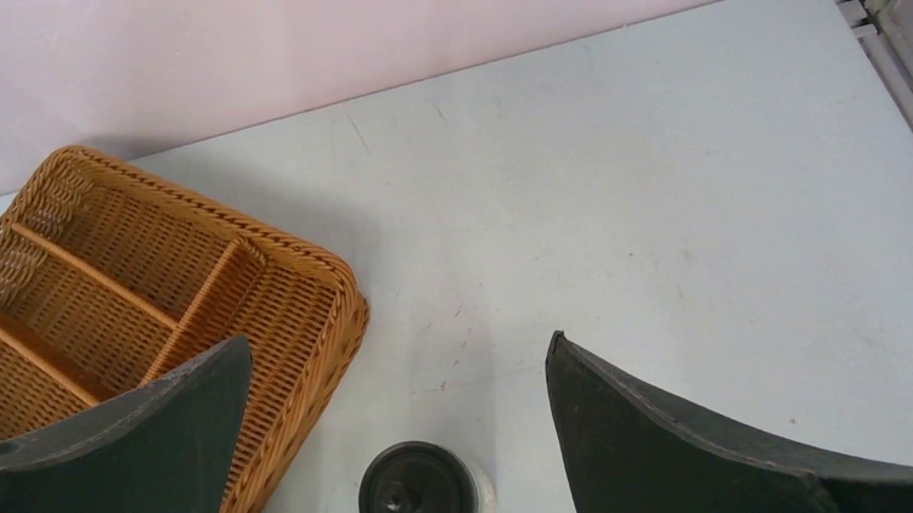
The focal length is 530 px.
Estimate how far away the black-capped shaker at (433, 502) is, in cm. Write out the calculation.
Actual size ≈ 6.4 cm
Edges: (359, 502), (480, 502)
Apparent size = 480 - 359 = 121 px
Distance = focal length × actual size / apparent size = 530 × 6.4 / 121 = 28.0 cm
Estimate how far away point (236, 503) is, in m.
0.348
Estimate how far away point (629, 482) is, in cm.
9.7
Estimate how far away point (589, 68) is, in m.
0.477
